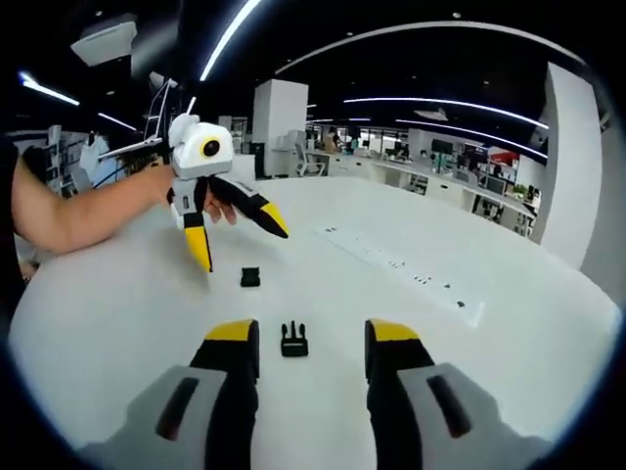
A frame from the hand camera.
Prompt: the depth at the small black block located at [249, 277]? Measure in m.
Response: 0.204 m.

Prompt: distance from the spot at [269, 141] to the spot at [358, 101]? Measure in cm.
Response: 260.8 cm.

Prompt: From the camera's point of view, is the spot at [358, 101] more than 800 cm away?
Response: Nope.

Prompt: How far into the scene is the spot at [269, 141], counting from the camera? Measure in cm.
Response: 428.8 cm.

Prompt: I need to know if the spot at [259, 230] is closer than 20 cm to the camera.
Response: Nope.

